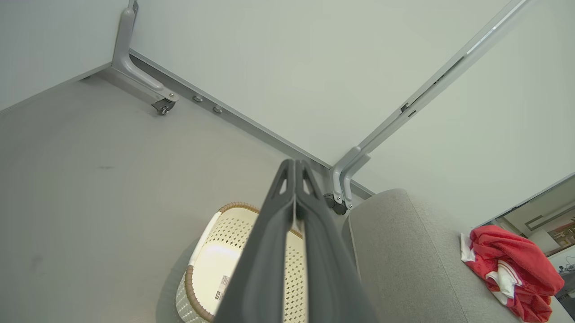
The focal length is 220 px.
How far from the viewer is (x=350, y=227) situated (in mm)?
745

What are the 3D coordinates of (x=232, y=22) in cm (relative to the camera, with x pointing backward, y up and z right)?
(-69.0, 42.3, -17.7)

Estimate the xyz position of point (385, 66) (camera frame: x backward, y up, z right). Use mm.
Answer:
(-764, 311, 340)

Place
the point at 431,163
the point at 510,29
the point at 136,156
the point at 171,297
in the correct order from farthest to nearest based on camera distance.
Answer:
1. the point at 431,163
2. the point at 510,29
3. the point at 136,156
4. the point at 171,297

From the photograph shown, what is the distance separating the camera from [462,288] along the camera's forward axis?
44.5 cm

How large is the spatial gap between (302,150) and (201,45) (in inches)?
22.32

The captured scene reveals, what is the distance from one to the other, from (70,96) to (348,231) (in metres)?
0.934

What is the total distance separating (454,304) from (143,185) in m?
0.741

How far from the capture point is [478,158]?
986 mm

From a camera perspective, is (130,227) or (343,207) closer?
(130,227)

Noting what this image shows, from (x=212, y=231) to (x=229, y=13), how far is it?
0.643 m

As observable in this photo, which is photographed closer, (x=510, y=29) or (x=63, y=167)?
(x=63, y=167)

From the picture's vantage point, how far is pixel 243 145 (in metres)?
0.886

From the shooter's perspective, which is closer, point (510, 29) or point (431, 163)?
point (510, 29)

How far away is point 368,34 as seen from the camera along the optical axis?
703 millimetres

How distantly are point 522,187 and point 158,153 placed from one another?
1665mm

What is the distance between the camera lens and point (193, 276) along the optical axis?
0.472 metres

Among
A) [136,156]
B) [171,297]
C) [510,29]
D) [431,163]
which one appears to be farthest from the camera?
[431,163]

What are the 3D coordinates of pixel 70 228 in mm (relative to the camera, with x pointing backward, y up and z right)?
(-406, -143, -423)

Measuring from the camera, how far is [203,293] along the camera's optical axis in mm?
464

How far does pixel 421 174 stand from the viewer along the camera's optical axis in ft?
3.465

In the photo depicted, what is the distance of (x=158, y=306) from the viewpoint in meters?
0.410

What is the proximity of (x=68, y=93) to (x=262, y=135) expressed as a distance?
648mm
